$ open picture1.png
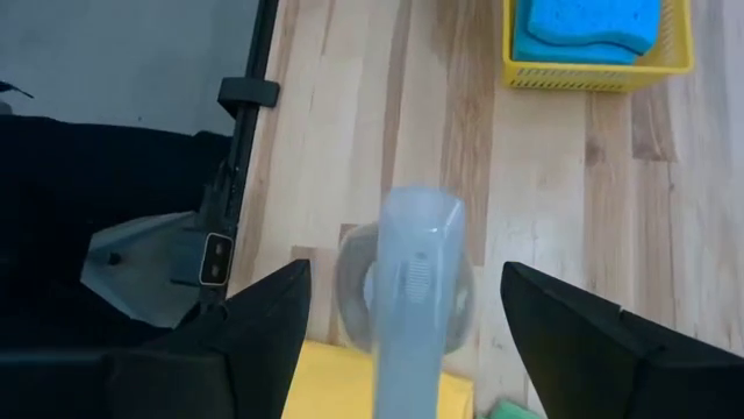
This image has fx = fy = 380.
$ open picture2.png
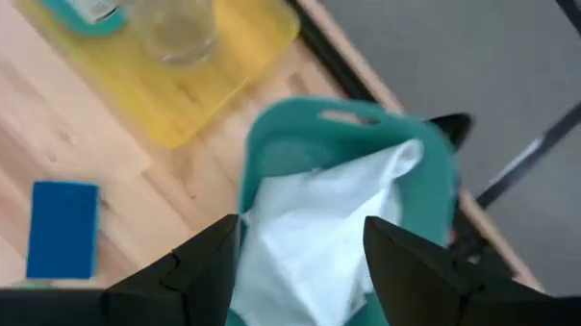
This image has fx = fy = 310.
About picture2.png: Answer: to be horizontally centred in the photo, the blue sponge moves right.
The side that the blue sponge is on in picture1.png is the right.
